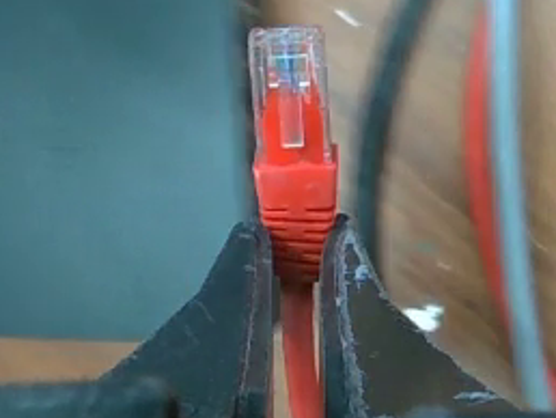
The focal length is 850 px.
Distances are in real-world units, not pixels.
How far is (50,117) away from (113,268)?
4.1 centimetres

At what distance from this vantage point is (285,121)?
12.5 cm

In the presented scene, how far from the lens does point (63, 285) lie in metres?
0.218

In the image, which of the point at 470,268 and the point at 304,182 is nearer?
the point at 304,182

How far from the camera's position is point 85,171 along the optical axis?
21.1 centimetres

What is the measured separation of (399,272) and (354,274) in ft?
0.310

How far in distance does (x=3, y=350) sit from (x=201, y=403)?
197mm

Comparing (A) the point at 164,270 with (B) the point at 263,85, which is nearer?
(B) the point at 263,85

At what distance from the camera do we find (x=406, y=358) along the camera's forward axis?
0.298ft

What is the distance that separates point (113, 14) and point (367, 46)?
0.204 feet

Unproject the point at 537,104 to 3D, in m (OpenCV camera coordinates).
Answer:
(0.061, -0.024, 0.195)

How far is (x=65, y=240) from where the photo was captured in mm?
216

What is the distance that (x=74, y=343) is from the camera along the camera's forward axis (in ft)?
0.814

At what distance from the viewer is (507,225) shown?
200 mm

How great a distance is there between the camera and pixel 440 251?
0.208 metres

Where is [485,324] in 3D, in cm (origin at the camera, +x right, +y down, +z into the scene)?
(5.0, 2.8, 20.7)

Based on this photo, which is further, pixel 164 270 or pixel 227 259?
pixel 164 270

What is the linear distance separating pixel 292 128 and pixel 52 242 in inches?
4.38

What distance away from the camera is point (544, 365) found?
0.667ft

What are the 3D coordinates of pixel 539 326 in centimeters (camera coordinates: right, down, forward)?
(6.2, 2.8, 20.2)

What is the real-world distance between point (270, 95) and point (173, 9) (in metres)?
0.081
